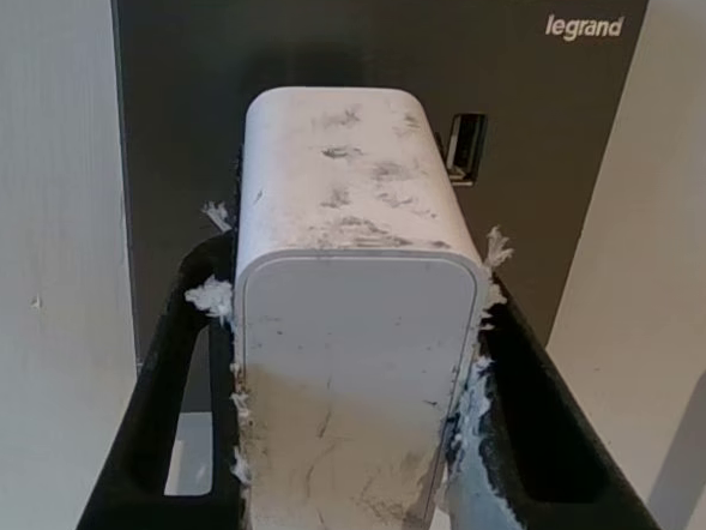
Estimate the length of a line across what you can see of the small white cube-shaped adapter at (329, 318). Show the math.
True size ≈ 2.9 cm
Edges: (234, 318), (480, 318)
Size in pixels = 480 - 234 = 246 px
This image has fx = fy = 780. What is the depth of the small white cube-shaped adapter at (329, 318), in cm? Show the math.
Depth = focal length * true size / size in pixels = 780 * 2.9 / 246 = 9.2 cm
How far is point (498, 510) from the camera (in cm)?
8.1
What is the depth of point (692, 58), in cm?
13.2
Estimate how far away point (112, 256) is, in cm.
14.8
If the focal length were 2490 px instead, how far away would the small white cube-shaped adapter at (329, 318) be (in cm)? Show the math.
Depth = focal length * true size / size in pixels = 2490 * 2.9 / 246 = 29.4 cm
